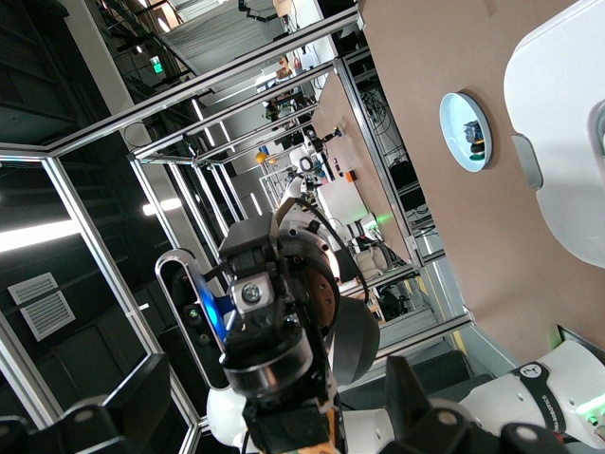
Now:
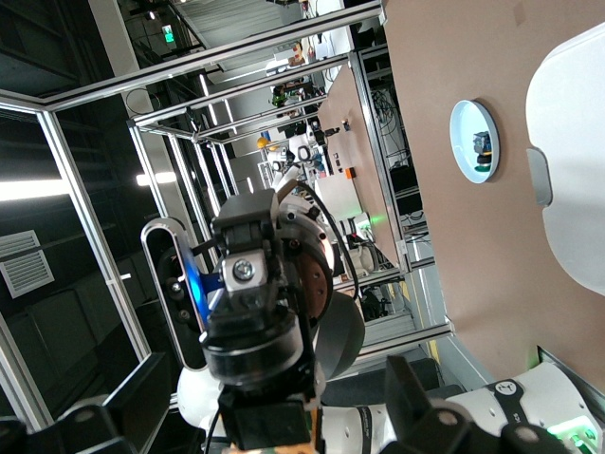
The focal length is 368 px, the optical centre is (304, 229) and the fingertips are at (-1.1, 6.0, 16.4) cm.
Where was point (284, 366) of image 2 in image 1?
[297, 375]
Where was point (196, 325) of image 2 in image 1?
[217, 347]
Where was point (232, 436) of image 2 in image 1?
[259, 444]
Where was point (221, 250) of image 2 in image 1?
[230, 275]
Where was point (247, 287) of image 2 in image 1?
[256, 308]
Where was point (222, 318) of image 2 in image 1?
[237, 339]
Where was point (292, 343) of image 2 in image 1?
[302, 353]
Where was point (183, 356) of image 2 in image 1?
[208, 378]
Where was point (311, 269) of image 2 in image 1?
[317, 281]
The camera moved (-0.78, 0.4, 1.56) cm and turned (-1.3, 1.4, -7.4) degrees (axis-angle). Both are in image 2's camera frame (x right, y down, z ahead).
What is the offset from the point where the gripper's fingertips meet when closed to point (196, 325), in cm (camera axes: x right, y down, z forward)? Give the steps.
Same point in image 1: (217, 347)
Lens distortion: small
Corrected for the turn = (217, 347) rotated by (1.3, -1.4, 7.4) degrees = (194, 326)
Disparity in x = 194 - 196 = -2 px, too small to triangulate
Depth ~ 27.9 cm
Right of the camera = (x - centre x) * depth / focal length = (196 - 304) * 27.9 / 368 = -8.2 cm
Down from the camera = (y - centre y) * depth / focal length = (325 - 229) * 27.9 / 368 = 7.3 cm
From the fingertips = (right, down, depth) - fingertips = (-8.2, 7.3, 27.9) - (-1.1, 6.0, 16.4) = (-7.1, 1.3, 11.5) cm
Would closing now pinch that exact spot? no
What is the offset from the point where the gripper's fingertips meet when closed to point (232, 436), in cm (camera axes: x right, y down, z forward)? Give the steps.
Same point in image 1: (259, 444)
Lens distortion: small
Corrected for the turn = (259, 444) rotated by (1.3, -1.4, 7.4) degrees = (224, 426)
Disparity in y = 426 - 436 = -10 px
Pixels from centre = 426 - 229 = 197 px
Depth = (focal length * move down - pixels from centre * move ahead) / disparity = (368 * 0.4 - 197 * 1.56) / (-10) = (147.2 - 307.32) / (-10) = -160.12 / (-10) = 16.0 cm
Right of the camera = (x - centre x) * depth / focal length = (232 - 304) * 16.0 / 368 = -3.1 cm
Down from the camera = (y - centre y) * depth / focal length = (436 - 229) * 16.0 / 368 = 9.0 cm
From the fingertips = (right, down, depth) - fingertips = (-3.1, 9.0, 16.0) - (-1.1, 6.0, 16.4) = (-2.0, 3.0, -0.4) cm
Would closing now pinch that exact spot? no
